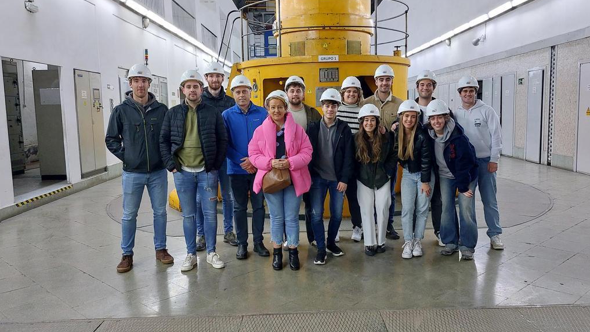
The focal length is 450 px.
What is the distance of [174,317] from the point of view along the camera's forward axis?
335cm

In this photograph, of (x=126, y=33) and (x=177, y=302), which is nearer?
(x=177, y=302)

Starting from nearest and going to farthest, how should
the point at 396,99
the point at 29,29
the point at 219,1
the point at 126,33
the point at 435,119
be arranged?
the point at 435,119 < the point at 396,99 < the point at 29,29 < the point at 126,33 < the point at 219,1

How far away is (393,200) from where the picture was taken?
16.7 ft

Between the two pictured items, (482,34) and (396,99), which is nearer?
(396,99)

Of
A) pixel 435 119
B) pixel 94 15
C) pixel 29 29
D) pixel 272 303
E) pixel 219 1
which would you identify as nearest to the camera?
pixel 272 303

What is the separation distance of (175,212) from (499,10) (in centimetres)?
1010

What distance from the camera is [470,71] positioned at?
48.0ft

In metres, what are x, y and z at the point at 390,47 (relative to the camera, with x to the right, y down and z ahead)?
(5.33, -6.60, 24.95)

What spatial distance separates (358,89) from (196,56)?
1555 centimetres

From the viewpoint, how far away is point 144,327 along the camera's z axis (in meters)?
3.23

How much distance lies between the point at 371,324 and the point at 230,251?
213 centimetres

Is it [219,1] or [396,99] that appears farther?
[219,1]

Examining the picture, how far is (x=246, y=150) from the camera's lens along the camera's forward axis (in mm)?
4461

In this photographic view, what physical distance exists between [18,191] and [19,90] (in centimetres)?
335

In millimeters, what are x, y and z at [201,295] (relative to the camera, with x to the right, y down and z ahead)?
(-781, 1080, 3734)

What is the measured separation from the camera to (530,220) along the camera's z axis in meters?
5.81

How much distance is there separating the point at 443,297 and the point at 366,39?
4910 mm

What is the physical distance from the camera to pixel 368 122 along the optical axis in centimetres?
425

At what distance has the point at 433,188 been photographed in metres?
4.61

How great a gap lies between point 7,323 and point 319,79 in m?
4.30

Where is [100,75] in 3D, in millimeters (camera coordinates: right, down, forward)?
(-4323, -2014, 10067)

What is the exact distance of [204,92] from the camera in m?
4.83
